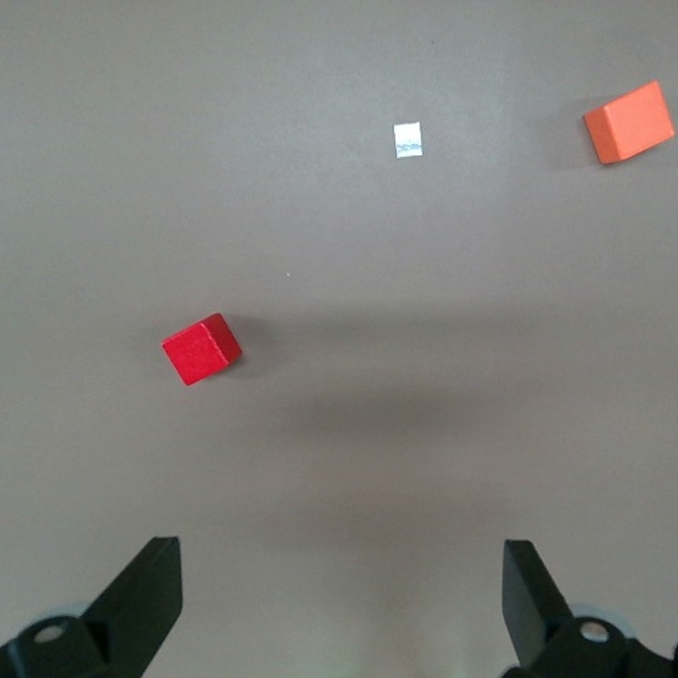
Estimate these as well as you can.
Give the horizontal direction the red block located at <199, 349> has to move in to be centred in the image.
Right.
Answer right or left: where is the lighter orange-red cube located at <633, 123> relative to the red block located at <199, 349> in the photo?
Right.
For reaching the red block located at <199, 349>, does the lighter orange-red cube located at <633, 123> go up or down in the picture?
Down.
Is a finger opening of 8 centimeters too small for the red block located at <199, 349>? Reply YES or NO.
NO.
